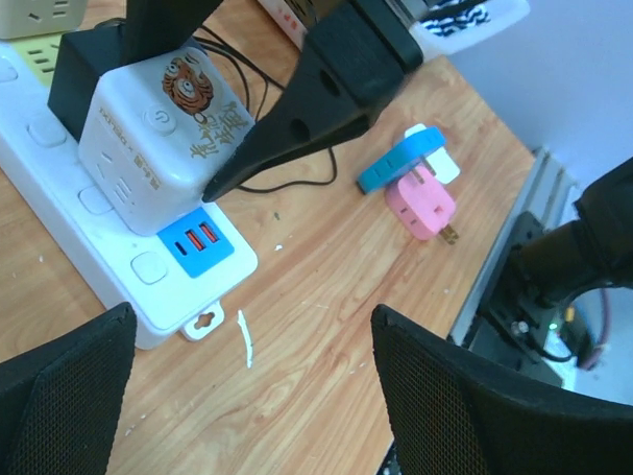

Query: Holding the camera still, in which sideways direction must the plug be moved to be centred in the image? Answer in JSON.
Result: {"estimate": "left"}
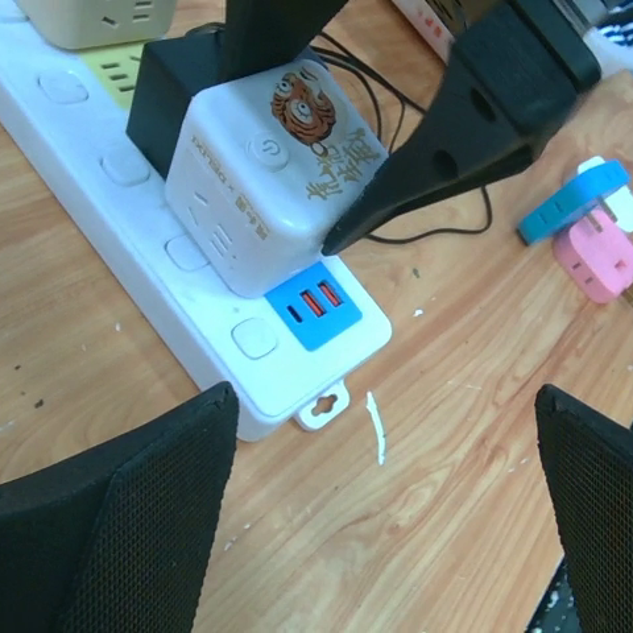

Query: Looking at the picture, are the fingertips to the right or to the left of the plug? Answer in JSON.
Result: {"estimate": "left"}
